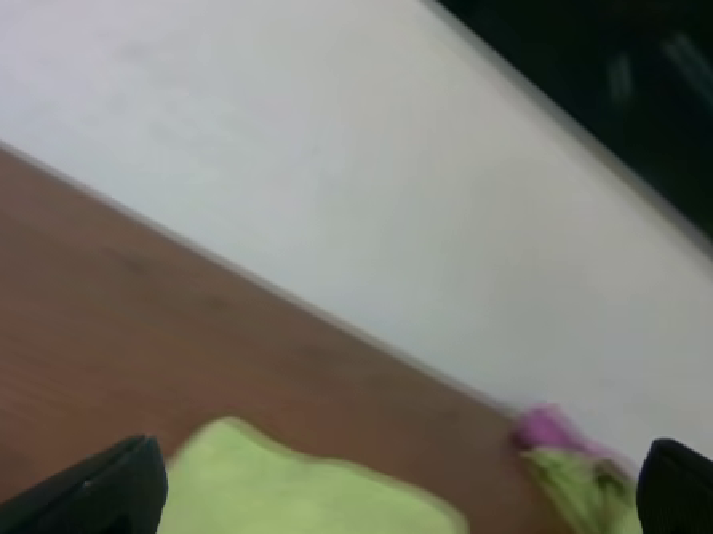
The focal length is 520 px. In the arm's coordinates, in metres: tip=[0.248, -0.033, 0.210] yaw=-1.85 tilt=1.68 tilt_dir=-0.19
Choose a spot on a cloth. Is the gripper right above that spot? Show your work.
Cloth: pixel (314, 514)
Going straight down, the gripper lands: below the picture
Error right in the picture ≈ 0.085 m
Error up in the picture ≈ 0.237 m
Picture right, in the arm's axes = (cos(yaw), sin(yaw)) = (cos(-1.85), sin(-1.85)) = (-0.276, -0.961)
Picture up, in the arm's axes = (-sin(yaw), cos(yaw)) = (0.961, -0.276)
Move = error right * picture right + error up * picture up = 0.085 * (-0.276, -0.961) + 0.237 * (0.961, -0.276) = (0.204, -0.147) m
Goal = tip + move = (0.248, -0.033) + (0.204, -0.147) = (0.452, -0.180) m
Length of the move = sqrt(0.204^2 + (-0.147)^2) = 0.251 m
Lined up (within 0.02 m)? 0.251 >= 0.02, so no
